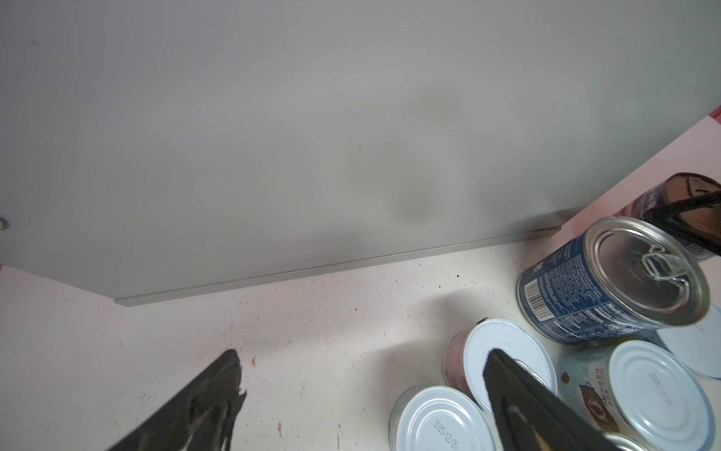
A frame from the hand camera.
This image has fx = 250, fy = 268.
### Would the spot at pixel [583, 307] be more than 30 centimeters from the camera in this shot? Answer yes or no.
No.

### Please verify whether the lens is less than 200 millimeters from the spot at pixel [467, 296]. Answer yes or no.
No.

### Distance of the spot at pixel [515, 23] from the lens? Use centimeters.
10.7 centimeters.

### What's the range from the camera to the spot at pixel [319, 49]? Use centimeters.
10.3 centimeters.

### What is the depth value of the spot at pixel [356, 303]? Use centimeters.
29.3 centimeters.

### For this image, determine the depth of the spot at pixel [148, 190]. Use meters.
0.152 meters.

